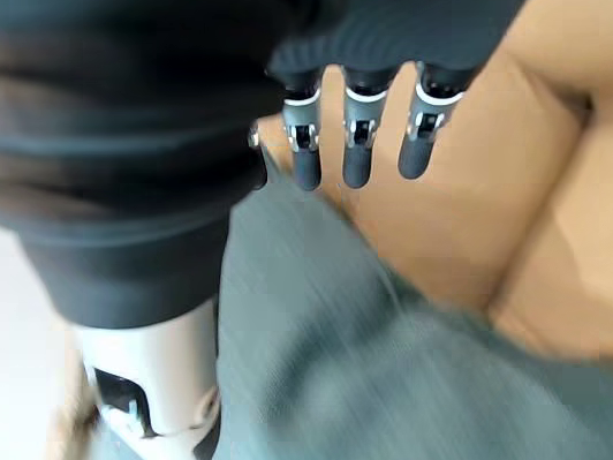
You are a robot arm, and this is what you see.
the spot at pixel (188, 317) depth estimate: 6.0 centimeters
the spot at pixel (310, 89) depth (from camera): 12.9 centimeters
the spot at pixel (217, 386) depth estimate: 7.5 centimeters
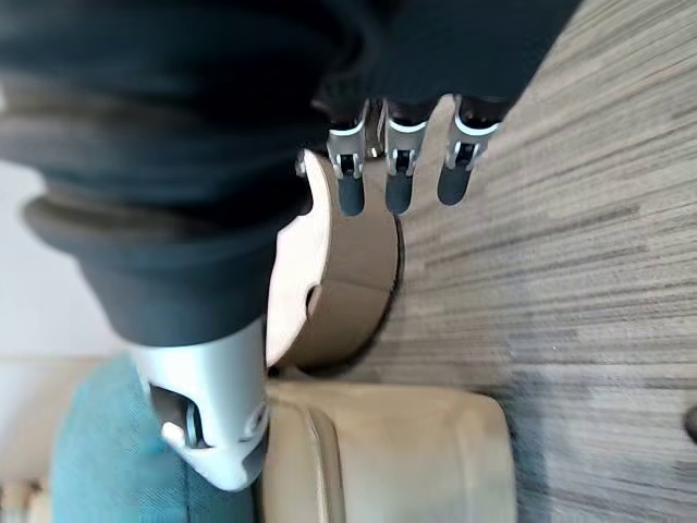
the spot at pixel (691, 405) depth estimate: 44.2 centimeters
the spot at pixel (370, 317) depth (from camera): 80.9 centimeters
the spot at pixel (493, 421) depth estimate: 54.9 centimeters
